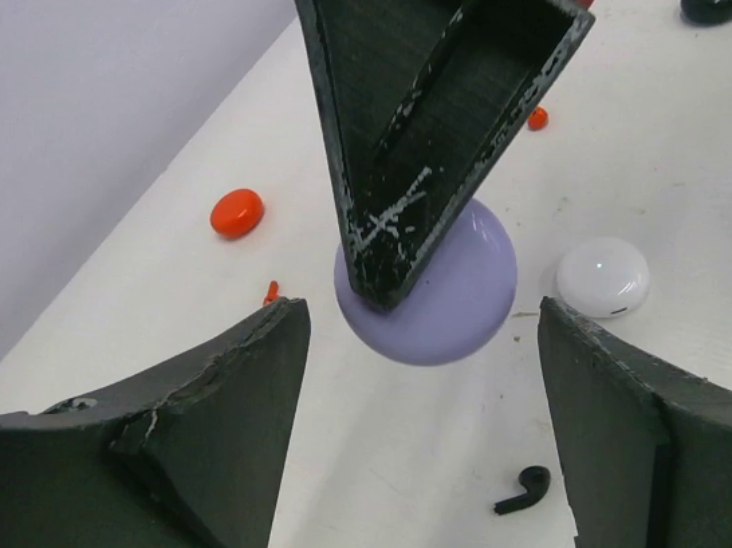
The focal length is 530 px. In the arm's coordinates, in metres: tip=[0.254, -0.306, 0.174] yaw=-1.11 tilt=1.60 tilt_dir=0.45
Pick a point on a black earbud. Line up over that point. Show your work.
Black earbud: pixel (534, 477)
Where the gripper would land: (420, 311)
Error right in the picture ≈ 0.000 m
Error up in the picture ≈ -0.001 m
Picture right, in the arm's axes = (cos(yaw), sin(yaw)) = (cos(-1.11), sin(-1.11)) = (0.445, -0.896)
Picture up, in the arm's axes = (-sin(yaw), cos(yaw)) = (0.896, 0.445)
Move = error right * picture right + error up * picture up = 0.000 * (0.445, -0.896) + (-0.001) * (0.896, 0.445) = (-0.001, 0.000) m
New position = tip + move = (0.254, -0.306) + (-0.001, 0.000) = (0.253, -0.306) m
Distance to move = sqrt((-0.001)^2 + 0.000^2) = 0.001 m
Lined up to begin with (within 0.02 m)? 0.001 < 0.02, so yes
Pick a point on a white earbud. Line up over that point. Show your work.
White earbud: pixel (602, 276)
Where the gripper would land: (420, 311)
Error right in the picture ≈ 0.053 m
Error up in the picture ≈ 0.095 m
Picture right, in the arm's axes = (cos(yaw), sin(yaw)) = (cos(-1.11), sin(-1.11)) = (0.445, -0.896)
Picture up, in the arm's axes = (-sin(yaw), cos(yaw)) = (0.896, 0.445)
Move = error right * picture right + error up * picture up = 0.053 * (0.445, -0.896) + 0.095 * (0.896, 0.445) = (0.109, -0.005) m
New position = tip + move = (0.254, -0.306) + (0.109, -0.005) = (0.363, -0.311) m
Distance to move = sqrt(0.109^2 + (-0.005)^2) = 0.109 m
Lined up to begin with (within 0.02 m)? 0.109 >= 0.02, so no
